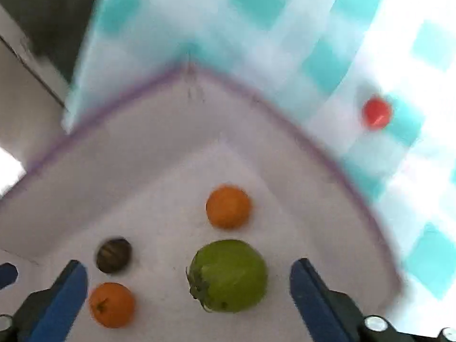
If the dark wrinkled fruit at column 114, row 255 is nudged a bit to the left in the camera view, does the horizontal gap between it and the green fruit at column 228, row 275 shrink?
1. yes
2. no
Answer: 2. no
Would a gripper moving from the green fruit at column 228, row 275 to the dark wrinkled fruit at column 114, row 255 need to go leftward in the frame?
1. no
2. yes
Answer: 2. yes
